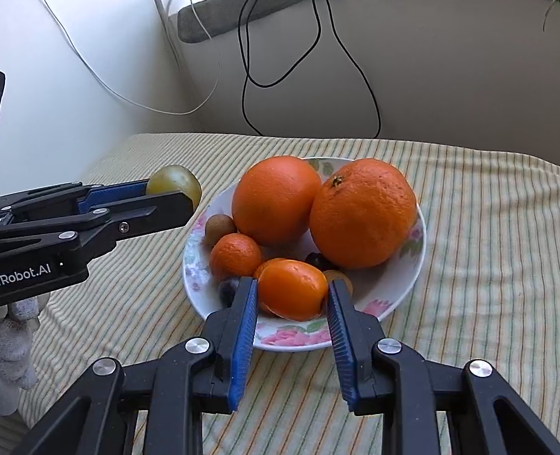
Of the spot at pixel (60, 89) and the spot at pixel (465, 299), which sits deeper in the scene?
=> The spot at pixel (60, 89)
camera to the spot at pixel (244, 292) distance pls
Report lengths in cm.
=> About 11.0 cm
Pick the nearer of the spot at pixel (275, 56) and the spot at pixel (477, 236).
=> The spot at pixel (477, 236)
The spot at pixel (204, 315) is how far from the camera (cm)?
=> About 18.9 cm
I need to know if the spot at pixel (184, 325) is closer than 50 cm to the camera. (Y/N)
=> Y
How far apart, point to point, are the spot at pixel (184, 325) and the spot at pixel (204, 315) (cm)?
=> About 4.3 cm
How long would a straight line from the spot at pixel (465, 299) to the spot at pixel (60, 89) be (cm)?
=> About 61.6 cm
